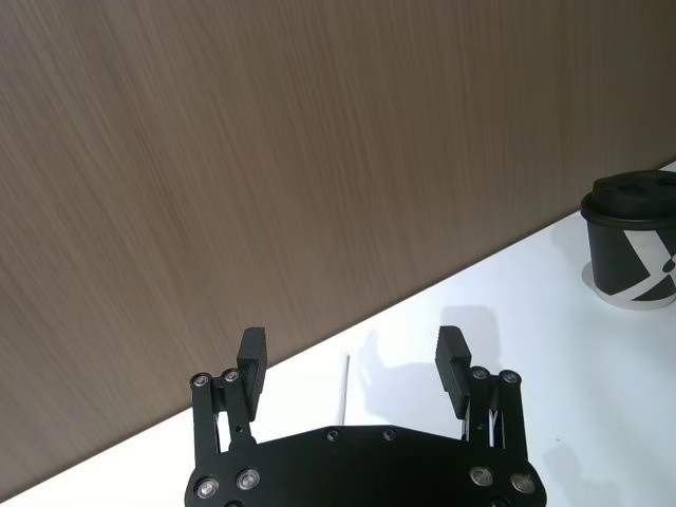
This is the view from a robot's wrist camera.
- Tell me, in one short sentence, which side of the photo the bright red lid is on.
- The lid is black, not red, and it is on the right side.
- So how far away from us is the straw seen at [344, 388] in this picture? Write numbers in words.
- Three hundred seventy-seven millimetres
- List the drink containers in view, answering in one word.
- Cup
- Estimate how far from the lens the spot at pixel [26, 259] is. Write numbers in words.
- Three hundred twelve millimetres
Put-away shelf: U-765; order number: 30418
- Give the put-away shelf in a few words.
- Shelf U-765
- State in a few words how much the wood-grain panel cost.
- Can't tell from the photo.
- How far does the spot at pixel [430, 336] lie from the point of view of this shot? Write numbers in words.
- Four hundred eleven millimetres
